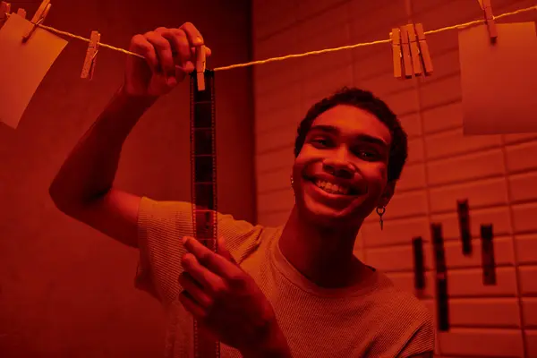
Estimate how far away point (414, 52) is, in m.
0.782
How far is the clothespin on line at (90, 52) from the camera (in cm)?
74.1
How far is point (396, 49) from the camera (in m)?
0.777
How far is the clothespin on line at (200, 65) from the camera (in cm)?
77.6
